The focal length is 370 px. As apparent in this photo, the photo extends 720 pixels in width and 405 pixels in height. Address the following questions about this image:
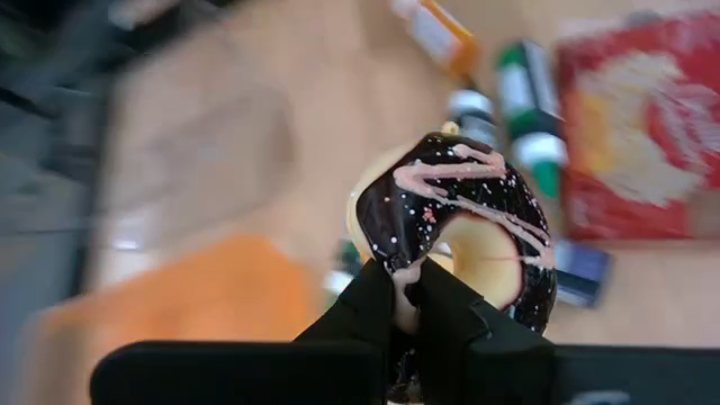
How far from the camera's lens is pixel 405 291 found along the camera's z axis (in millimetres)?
91

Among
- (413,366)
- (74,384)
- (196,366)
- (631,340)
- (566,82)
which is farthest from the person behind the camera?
(74,384)

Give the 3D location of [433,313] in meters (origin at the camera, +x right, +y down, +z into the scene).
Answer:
(0.014, 0.022, 0.074)

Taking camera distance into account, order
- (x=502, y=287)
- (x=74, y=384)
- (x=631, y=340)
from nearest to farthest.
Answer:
(x=502, y=287) < (x=631, y=340) < (x=74, y=384)

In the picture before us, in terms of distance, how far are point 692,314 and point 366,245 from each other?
0.713 feet

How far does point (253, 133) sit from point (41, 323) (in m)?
0.257

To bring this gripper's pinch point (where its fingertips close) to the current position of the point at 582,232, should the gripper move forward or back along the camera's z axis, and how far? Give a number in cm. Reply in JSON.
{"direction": "forward", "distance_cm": 11.5}

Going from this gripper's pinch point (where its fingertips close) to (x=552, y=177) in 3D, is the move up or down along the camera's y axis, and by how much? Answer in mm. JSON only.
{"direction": "up", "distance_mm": 38}

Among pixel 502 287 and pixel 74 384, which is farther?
pixel 74 384

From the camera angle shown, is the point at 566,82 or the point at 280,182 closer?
the point at 566,82

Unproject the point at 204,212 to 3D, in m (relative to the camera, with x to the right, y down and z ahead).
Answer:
(-0.170, 0.006, 0.387)

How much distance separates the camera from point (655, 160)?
0.726 feet

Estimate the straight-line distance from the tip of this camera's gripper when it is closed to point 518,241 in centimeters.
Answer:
3.8

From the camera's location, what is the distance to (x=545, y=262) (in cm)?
11.4

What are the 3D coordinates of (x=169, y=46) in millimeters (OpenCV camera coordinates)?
(-290, -239, 540)

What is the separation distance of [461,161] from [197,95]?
1.489ft

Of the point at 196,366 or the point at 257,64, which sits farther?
the point at 257,64

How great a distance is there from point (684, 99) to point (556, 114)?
0.075m

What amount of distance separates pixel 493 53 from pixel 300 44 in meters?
0.222

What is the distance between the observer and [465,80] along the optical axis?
1.028 ft

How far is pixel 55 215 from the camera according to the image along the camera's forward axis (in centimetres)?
43.8

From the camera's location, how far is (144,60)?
0.555 meters

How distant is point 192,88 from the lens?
18.80 inches

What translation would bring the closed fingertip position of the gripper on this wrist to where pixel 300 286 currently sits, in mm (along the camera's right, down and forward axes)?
(-63, 48, 197)

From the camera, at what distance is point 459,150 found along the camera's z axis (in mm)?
109

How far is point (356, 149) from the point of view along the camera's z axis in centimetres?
33.6

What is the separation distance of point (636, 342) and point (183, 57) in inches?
23.20
